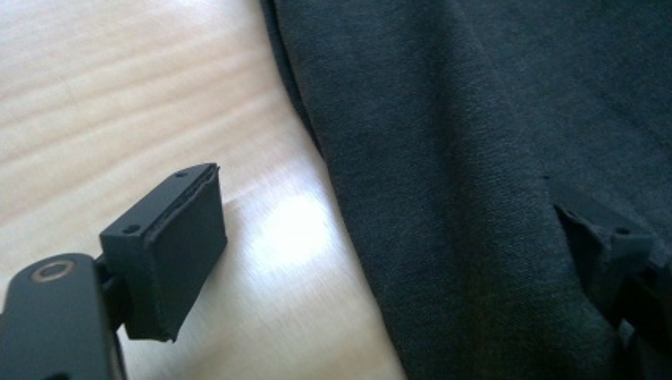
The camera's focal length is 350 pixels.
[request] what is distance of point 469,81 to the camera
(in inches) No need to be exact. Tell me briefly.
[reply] Around 4 inches.
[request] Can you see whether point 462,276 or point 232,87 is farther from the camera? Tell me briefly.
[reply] Farther: point 232,87
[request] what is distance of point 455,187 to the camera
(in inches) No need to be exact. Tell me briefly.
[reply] About 4 inches.
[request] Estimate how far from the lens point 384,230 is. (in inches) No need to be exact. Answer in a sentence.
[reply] I'd estimate 4 inches.
